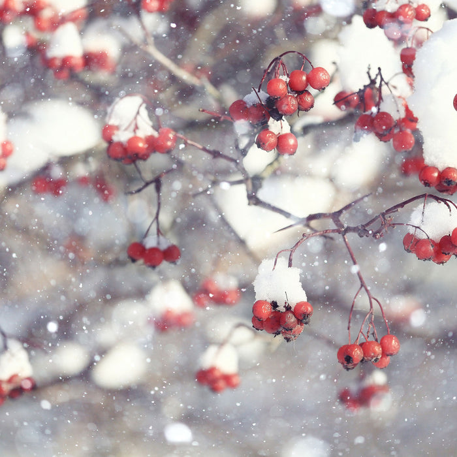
How far off is the white snow cap at (279, 283) from whoever took this picture in meters? Number only.
0.292

What is the distance between the spot at pixel (343, 80) and the drooping berry cluster at (279, 103), measured point to point in meters? Number only.
0.029

Tell me if the drooping berry cluster at (279, 103) is beyond 0.6 m from the camera.
no

Could you estimate how far the spot at pixel (350, 297) is from the camera in meters? Number only.
0.300

depth of the spot at pixel (63, 236)
Report lengths in meters. Number only.
0.301

How much distance separates the camera from the spot at pixel (343, 80) in meters? Number only.
0.293

Can you tell how far the spot at pixel (386, 195) is from the camera in meters? Number only.
0.296

